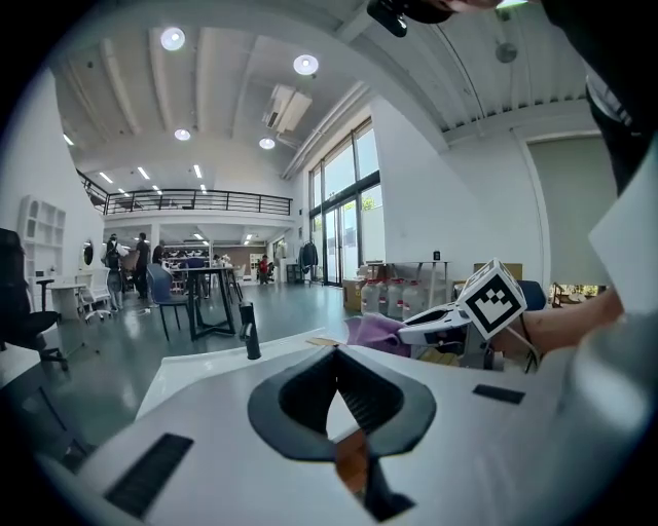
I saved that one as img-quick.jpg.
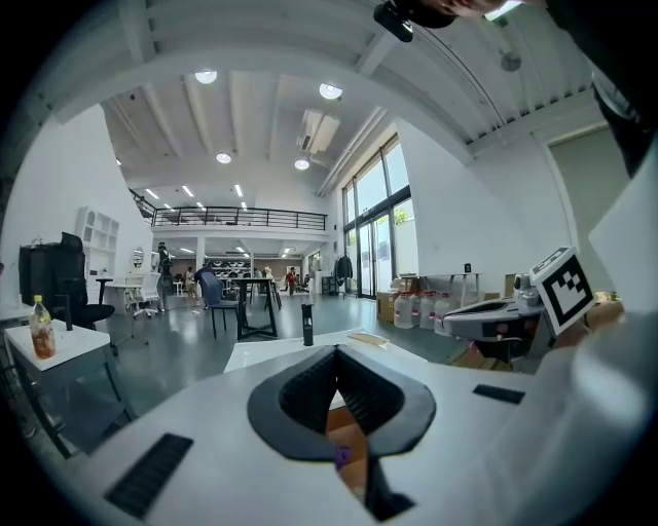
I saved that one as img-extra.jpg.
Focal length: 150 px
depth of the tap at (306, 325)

1.9 feet

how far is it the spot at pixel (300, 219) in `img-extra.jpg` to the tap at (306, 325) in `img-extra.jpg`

21.2 feet

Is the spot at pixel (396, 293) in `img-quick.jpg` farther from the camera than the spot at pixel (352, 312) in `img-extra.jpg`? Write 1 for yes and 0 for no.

0

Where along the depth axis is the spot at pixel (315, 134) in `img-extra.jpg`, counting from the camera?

12.8 feet

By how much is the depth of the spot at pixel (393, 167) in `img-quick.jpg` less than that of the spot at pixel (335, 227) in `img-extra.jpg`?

11.8 feet

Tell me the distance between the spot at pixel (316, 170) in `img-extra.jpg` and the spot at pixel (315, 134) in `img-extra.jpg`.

7.5 feet

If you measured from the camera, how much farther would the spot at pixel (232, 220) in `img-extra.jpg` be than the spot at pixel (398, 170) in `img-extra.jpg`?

7.8 feet

